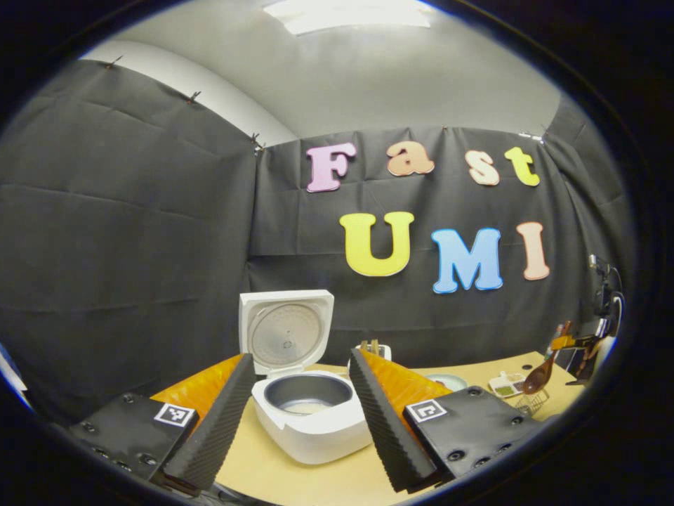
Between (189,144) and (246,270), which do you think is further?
(246,270)

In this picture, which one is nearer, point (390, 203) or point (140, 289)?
point (140, 289)

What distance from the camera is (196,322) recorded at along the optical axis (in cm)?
82.6

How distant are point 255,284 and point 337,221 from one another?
0.588m

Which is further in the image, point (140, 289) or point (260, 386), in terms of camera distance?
point (140, 289)

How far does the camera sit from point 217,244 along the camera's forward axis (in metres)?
1.005

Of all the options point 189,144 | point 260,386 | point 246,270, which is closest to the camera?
point 260,386

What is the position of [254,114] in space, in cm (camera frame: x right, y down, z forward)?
(-109.5, -233.5, 253.5)

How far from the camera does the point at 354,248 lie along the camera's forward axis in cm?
105.0

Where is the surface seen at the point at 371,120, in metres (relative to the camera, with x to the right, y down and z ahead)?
(0.625, -2.258, 2.838)

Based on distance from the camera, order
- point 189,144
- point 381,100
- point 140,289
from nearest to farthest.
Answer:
1. point 140,289
2. point 189,144
3. point 381,100

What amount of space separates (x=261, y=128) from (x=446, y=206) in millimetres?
2946

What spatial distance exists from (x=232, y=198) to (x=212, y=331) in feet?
2.695

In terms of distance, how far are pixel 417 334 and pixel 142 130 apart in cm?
157.0

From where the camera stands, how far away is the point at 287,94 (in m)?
2.471

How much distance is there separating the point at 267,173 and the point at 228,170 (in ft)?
0.945

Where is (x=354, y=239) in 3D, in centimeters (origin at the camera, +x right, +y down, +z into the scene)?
(8.3, -7.3, 106.0)

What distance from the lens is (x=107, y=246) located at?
44.7 centimetres

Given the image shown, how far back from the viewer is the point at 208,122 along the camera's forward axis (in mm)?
925

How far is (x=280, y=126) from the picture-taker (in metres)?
3.159

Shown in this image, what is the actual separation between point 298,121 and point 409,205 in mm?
3258

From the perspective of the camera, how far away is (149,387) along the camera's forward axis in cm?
50.2

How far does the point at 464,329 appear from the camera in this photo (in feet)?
2.801
